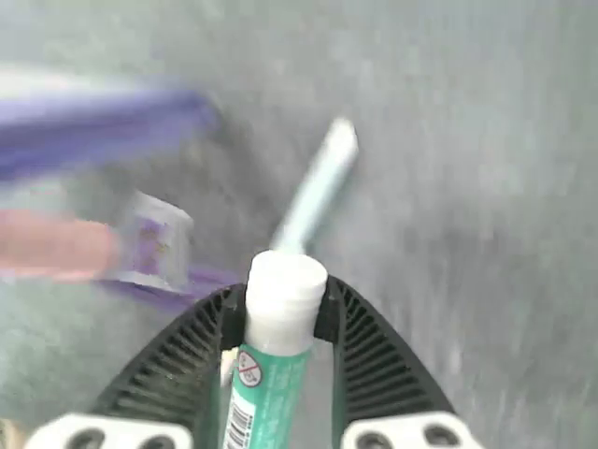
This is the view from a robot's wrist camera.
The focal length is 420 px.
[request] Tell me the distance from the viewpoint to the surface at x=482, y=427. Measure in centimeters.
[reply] 19.5 centimeters
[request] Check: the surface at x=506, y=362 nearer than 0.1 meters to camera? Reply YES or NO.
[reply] NO
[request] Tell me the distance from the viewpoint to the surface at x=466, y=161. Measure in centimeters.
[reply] 21.2 centimeters
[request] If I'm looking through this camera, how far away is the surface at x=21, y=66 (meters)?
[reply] 0.290 meters
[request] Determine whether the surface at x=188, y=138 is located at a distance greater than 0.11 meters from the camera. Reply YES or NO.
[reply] YES
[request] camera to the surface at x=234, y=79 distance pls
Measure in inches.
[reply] 9.8 inches
